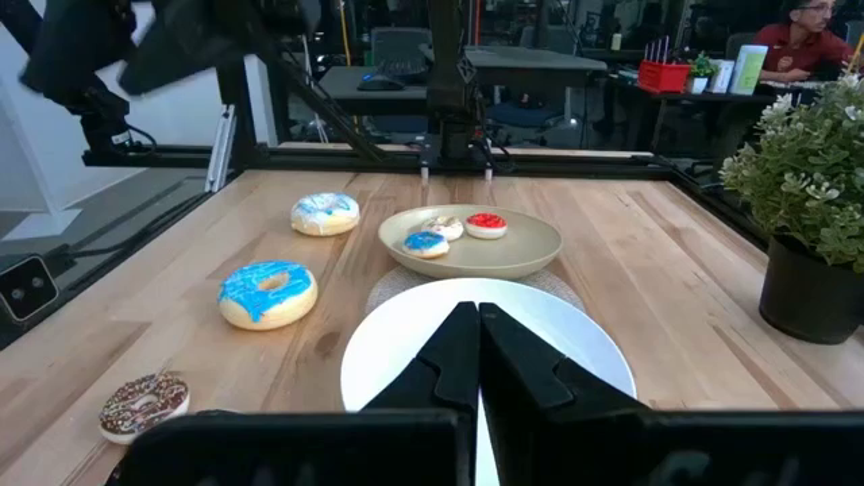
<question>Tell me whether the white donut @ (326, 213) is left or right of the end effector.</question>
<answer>left</answer>
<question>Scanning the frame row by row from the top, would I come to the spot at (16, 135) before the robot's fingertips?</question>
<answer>yes</answer>
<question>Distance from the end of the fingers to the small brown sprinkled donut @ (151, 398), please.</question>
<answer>0.272 metres</answer>
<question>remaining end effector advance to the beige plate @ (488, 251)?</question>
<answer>0.354 metres</answer>
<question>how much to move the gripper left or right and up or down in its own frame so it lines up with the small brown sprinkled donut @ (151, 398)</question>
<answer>left 0.196 metres, down 0.135 metres</answer>
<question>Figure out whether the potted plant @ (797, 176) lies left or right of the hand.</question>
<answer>right</answer>
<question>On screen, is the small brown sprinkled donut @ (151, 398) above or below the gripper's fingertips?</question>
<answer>below</answer>
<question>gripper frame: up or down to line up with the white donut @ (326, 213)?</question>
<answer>down</answer>
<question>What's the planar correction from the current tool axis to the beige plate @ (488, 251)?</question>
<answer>right 0.041 metres, down 0.121 metres</answer>
